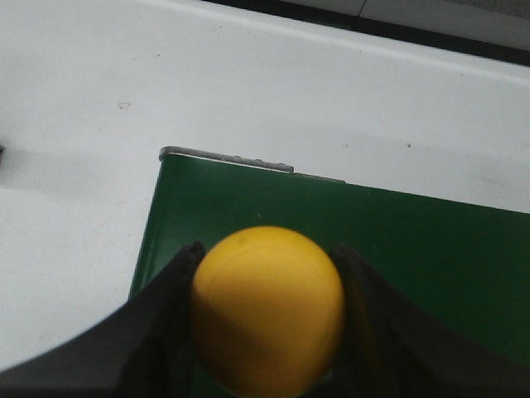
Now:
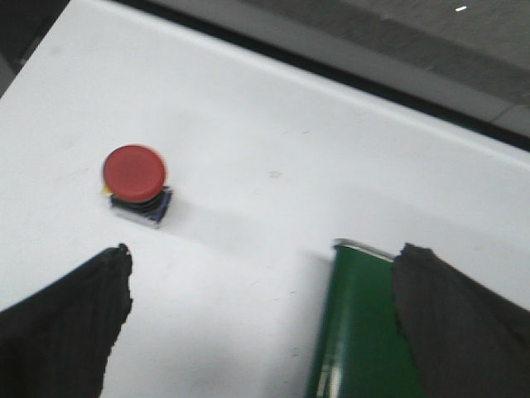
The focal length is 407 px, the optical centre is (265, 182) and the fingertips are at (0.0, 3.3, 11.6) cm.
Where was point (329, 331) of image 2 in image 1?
[151, 237]
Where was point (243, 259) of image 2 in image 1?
[91, 200]
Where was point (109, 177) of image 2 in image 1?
out of view
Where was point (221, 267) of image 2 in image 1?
[66, 212]
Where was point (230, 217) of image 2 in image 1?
[74, 158]
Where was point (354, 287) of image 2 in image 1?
[178, 192]
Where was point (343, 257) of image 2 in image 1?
[167, 165]
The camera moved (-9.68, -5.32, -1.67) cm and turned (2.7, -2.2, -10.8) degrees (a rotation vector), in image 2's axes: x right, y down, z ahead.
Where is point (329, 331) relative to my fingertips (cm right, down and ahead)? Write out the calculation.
Match in image 1: (151, 237)
Lens distortion: small
Without the rotation = (151, 237) rotated by (-2.7, 2.2, 10.8) degrees = (157, 235)
Disparity in x = 157 - 329 = -172 px
Pixels from centre = 157 - 265 = -108 px
Depth = (focal length * move right - pixels from centre * move ahead) / disparity = (407 * (-9.68) - (-108) * (-1.67)) / (-172) = (-3939.76 - 180.36) / (-172) = -4120.12 / (-172) = 24.0 cm
Right of the camera = (x - centre x) * depth / focal length = (329 - 265) * 24.0 / 407 = 3.8 cm
Down from the camera = (y - centre y) * depth / focal length = (331 - 182) * 24.0 / 407 = 8.8 cm
From the fingertips = (right, down, depth) - fingertips = (3.8, 8.8, 24.0) - (0.0, 3.3, 11.6) = (3.8, 5.5, 12.4) cm
Between the fingers? no
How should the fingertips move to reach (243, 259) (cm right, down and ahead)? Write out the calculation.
Match in image 1: (91, 200)
Lens distortion: small
Without the rotation = (91, 200) rotated by (-2.7, 2.2, 10.8) degrees = (107, 188)
Disparity in x = 107 - 243 = -136 px
Pixels from centre = 107 - 265 = -158 px
Depth = (focal length * move right - pixels from centre * move ahead) / disparity = (407 * (-9.68) - (-158) * (-1.67)) / (-136) = (-3939.76 - 263.86) / (-136) = -4203.62 / (-136) = 30.9 cm
Right of the camera = (x - centre x) * depth / focal length = (243 - 265) * 30.9 / 407 = -1.7 cm
Down from the camera = (y - centre y) * depth / focal length = (259 - 182) * 30.9 / 407 = 5.8 cm
From the fingertips = (right, down, depth) - fingertips = (-1.7, 5.8, 30.9) - (0.0, 3.3, 11.6) = (-1.7, 2.5, 19.3) cm
Between the fingers? no
